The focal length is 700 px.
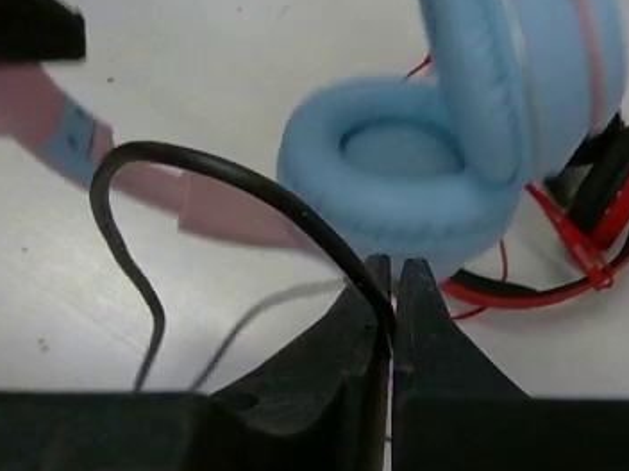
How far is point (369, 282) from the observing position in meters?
0.122

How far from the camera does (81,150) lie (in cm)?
22.4

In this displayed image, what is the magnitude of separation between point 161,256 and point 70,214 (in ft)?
0.223

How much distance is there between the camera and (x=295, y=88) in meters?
0.527

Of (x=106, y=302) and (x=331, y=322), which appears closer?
(x=331, y=322)

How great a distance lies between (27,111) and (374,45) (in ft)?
1.226

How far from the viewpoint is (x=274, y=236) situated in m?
0.254

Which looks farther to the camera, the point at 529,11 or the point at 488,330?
the point at 488,330

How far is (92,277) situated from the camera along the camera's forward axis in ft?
1.566

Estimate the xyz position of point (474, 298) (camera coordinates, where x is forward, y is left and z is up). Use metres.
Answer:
(0.441, -0.102, -0.040)

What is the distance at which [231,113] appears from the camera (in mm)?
520

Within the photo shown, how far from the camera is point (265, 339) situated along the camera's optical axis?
0.461 metres

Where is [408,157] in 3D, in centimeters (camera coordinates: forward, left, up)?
(25.2, -3.4, 2.8)

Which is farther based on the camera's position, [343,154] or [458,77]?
[343,154]

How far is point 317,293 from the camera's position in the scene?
471 millimetres

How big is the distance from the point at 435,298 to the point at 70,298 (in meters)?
0.397

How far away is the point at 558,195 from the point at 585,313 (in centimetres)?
8.3
